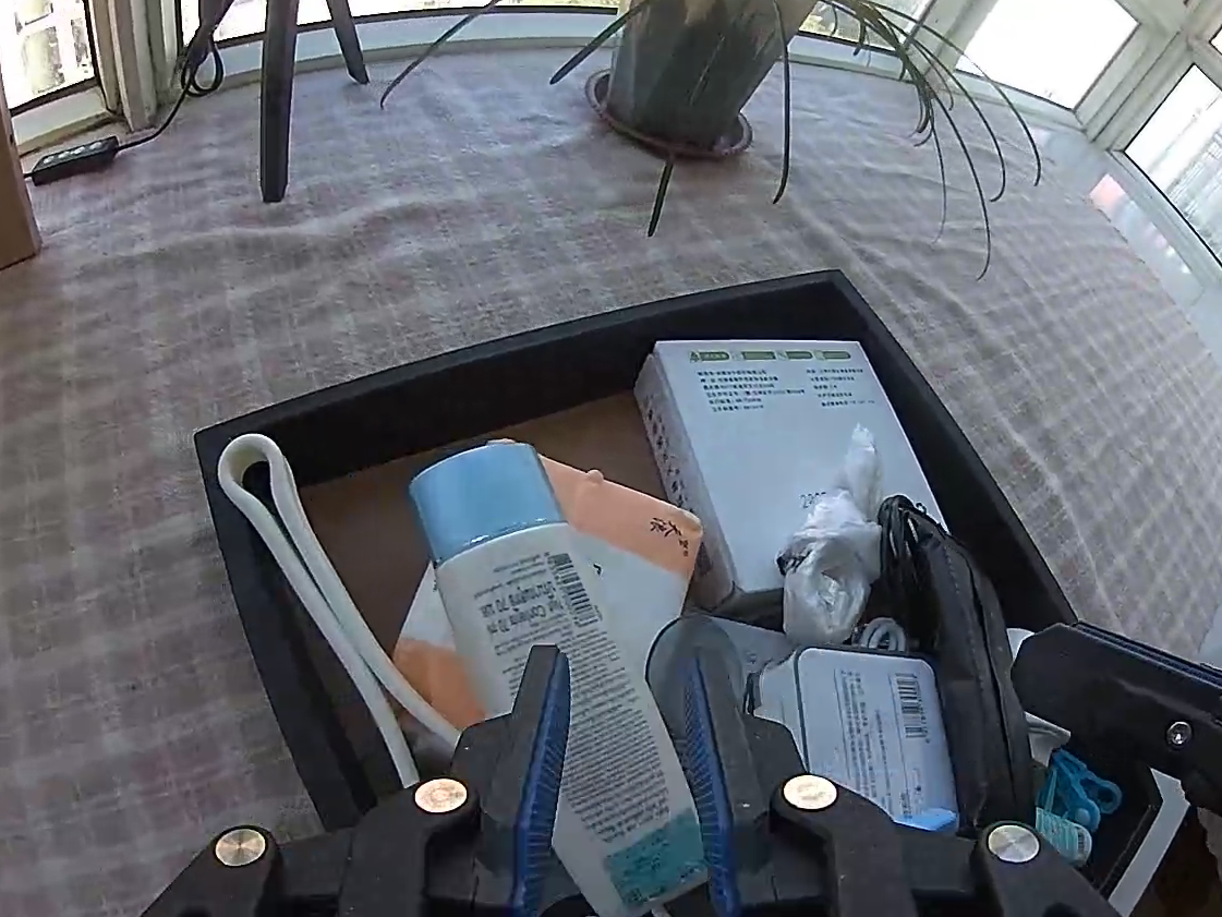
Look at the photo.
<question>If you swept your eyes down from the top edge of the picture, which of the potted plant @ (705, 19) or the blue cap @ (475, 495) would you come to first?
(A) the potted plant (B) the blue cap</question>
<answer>A</answer>
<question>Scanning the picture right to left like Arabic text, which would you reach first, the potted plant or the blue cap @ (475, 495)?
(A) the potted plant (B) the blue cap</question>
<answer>A</answer>
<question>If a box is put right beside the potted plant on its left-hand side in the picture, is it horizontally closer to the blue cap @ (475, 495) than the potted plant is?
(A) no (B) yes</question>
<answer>B</answer>
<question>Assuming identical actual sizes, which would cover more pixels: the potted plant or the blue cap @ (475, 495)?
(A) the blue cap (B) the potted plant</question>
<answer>A</answer>
